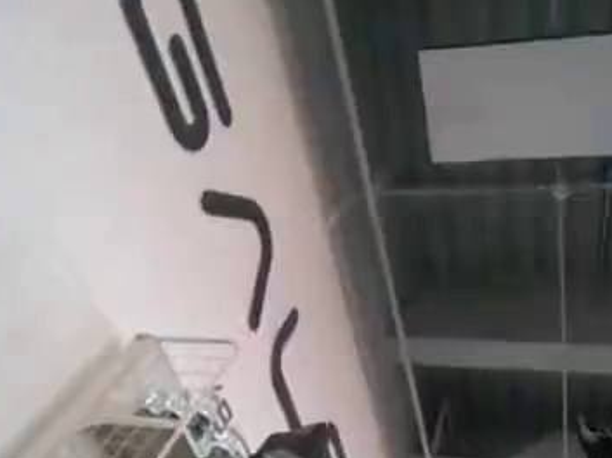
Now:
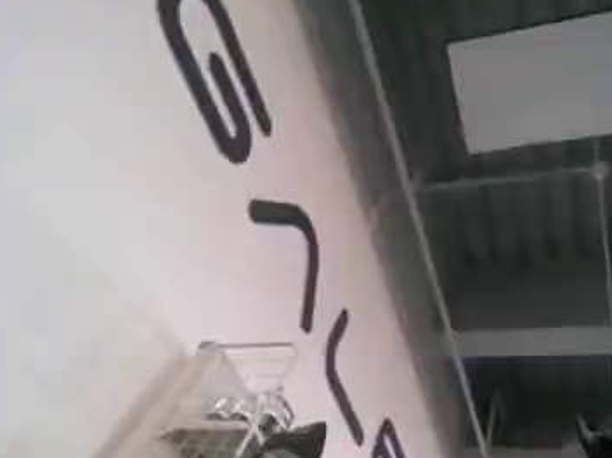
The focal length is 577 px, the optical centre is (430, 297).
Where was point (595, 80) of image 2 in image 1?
[562, 102]
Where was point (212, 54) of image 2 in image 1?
[173, 37]
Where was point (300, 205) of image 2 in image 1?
[256, 200]
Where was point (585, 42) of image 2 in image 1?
[554, 64]
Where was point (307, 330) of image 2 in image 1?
[254, 328]
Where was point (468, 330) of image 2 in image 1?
[421, 337]
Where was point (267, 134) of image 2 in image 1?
[227, 124]
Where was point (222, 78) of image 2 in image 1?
[183, 63]
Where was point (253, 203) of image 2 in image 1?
[206, 195]
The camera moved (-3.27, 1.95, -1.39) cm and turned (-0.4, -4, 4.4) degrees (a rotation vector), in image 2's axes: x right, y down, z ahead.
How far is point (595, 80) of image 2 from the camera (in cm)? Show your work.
Match in image 1: (562, 102)
Lens distortion: small
With the camera's turn undone = (562, 102) rotated by (0.4, 4, -4.4) degrees = (590, 83)
Disparity in x = 590 − 595 = -5 px, too small to triangulate
Depth by eye ≈ 265.0 cm
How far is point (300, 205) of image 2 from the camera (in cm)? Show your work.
Match in image 1: (256, 200)
Lens distortion: small
With the camera's turn undone = (256, 200) rotated by (0.4, 4, -4.4) degrees = (292, 210)
Disparity in x = 292 − 300 = -8 px, too small to triangulate
Depth by eye ≈ 229.0 cm
